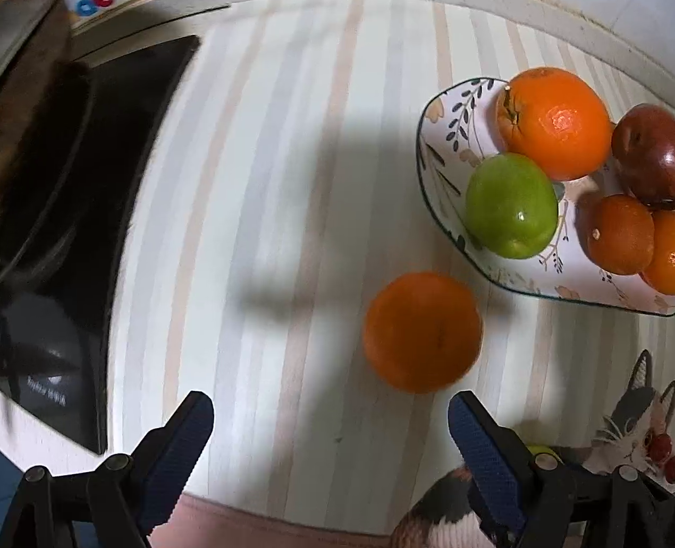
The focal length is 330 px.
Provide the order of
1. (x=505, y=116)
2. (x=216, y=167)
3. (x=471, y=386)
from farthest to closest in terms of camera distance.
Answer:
(x=216, y=167) > (x=471, y=386) > (x=505, y=116)

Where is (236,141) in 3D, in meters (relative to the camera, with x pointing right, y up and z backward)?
(-0.074, 0.100, -0.222)

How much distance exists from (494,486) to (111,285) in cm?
26.3

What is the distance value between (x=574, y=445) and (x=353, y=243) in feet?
0.72

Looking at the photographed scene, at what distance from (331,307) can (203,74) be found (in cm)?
23.9

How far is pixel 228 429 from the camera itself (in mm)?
187

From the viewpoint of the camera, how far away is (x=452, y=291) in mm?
152

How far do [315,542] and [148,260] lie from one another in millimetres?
237

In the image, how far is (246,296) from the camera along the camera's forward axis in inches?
7.92

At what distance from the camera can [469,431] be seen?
0.09 m

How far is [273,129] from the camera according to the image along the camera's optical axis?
22.1 centimetres

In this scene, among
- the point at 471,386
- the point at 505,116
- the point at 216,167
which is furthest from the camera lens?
the point at 216,167

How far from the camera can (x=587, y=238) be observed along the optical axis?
0.563ft

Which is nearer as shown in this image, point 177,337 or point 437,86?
point 177,337

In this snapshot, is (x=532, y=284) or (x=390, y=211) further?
(x=390, y=211)

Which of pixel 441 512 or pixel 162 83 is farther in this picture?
pixel 162 83

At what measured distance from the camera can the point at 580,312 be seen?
0.604ft

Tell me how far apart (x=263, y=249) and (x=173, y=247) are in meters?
0.07

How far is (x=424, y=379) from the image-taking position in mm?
145

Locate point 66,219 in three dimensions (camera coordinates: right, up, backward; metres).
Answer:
(-0.240, 0.055, -0.214)

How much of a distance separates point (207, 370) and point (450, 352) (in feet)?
0.49

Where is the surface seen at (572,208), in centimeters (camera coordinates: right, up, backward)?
(17.1, 5.2, -19.0)

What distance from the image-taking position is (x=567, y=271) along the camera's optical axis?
18.0 centimetres
